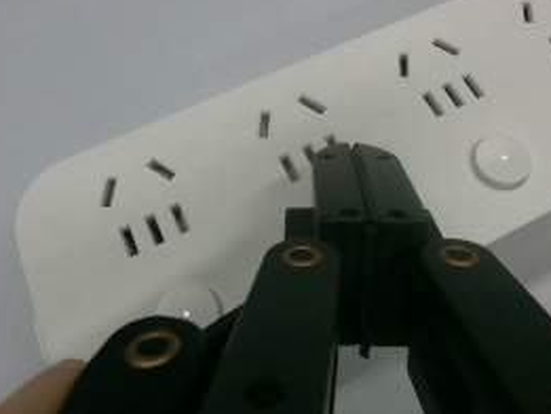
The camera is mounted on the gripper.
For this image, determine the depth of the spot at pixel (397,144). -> Approx. 11.6 cm.
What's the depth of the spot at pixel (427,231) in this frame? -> Approx. 8.0 cm.
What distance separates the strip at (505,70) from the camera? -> Approx. 12.3 cm.
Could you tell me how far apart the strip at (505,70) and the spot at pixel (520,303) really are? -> Approx. 8.4 cm.
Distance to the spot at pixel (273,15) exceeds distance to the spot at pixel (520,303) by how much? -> Approx. 11.3 cm.
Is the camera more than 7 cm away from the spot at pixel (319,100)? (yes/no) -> Yes.
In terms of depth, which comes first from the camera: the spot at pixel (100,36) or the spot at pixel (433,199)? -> The spot at pixel (433,199).
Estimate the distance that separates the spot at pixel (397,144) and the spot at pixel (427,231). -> Approx. 4.2 cm.
